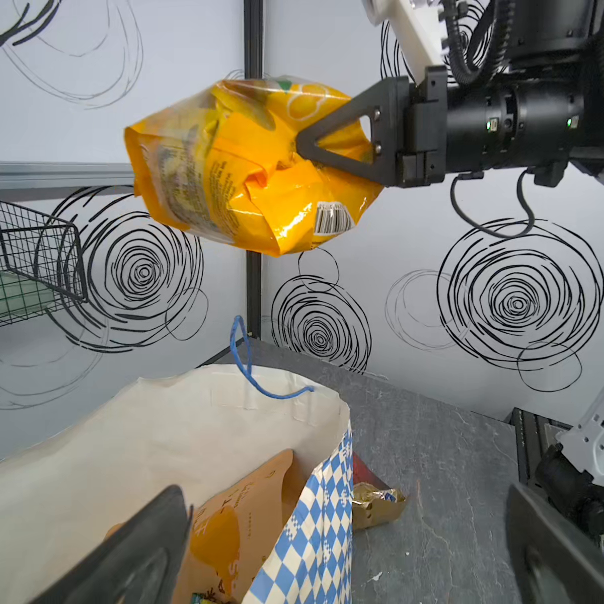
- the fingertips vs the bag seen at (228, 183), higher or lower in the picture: lower
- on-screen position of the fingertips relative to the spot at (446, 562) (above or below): above
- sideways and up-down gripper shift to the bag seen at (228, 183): left by 2.9 inches / up by 2.3 inches
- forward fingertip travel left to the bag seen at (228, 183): 6.6 inches
